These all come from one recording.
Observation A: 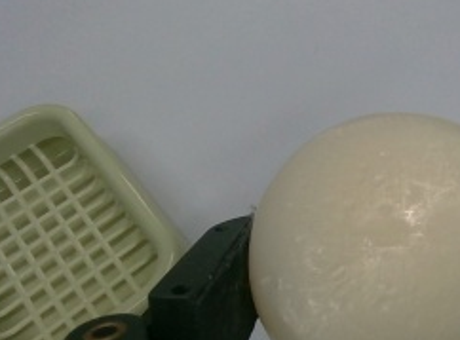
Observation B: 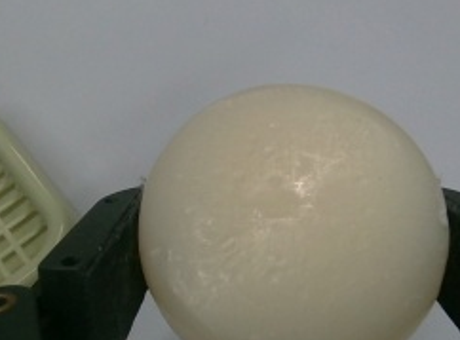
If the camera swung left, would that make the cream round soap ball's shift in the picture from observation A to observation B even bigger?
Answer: No
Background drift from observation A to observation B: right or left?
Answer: Left
